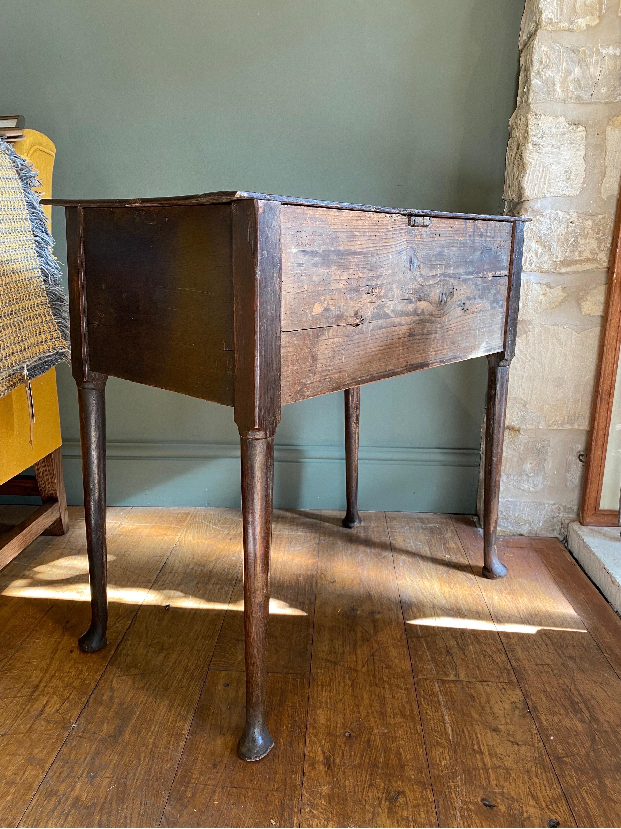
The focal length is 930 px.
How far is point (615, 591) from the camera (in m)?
1.975
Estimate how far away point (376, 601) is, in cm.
198.5
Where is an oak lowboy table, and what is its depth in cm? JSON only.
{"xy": [278, 337], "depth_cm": 140.1}
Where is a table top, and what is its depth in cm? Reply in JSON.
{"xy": [260, 196], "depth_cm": 131.7}
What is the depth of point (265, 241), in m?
1.345
